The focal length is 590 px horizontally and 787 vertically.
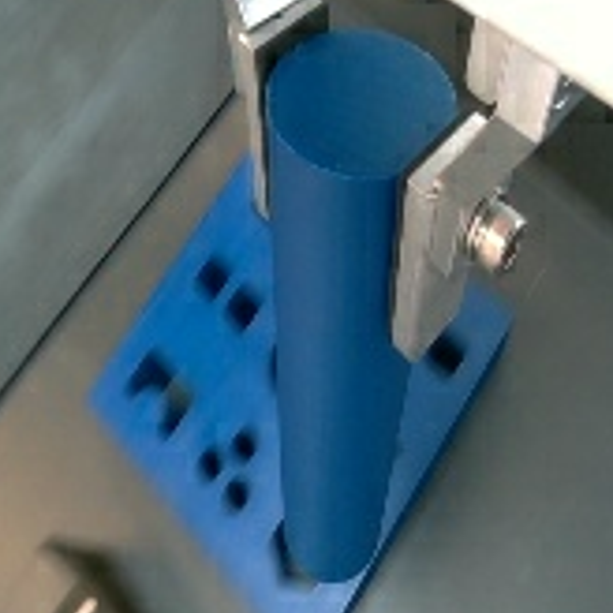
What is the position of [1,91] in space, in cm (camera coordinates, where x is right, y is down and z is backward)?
(-25.1, -13.2, -49.7)

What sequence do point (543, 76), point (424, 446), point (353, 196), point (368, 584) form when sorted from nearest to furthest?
point (543, 76)
point (353, 196)
point (424, 446)
point (368, 584)

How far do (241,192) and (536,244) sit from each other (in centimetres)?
23.8

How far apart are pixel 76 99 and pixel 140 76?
0.06 meters

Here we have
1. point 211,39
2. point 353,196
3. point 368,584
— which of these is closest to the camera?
point 353,196

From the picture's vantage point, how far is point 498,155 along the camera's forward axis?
105 mm

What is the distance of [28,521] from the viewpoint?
0.49 m

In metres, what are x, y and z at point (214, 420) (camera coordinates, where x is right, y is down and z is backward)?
(-0.067, 0.063, -0.425)

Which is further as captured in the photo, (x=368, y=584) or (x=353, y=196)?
(x=368, y=584)

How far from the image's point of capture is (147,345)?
454 mm

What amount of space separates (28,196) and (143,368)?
16.4 cm

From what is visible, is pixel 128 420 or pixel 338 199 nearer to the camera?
pixel 338 199

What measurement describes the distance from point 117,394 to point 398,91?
371 mm

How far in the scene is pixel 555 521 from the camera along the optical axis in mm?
404

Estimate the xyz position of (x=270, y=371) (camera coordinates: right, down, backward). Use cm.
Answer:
(-2.6, 3.7, -42.9)

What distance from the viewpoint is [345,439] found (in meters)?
0.16

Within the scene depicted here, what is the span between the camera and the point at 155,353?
1.496 feet

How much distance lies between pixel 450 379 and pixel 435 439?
33 mm

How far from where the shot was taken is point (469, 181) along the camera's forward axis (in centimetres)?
10.4

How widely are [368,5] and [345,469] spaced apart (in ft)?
1.48

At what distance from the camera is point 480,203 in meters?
0.10

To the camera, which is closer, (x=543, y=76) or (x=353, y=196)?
(x=543, y=76)

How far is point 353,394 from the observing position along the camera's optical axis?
0.15m
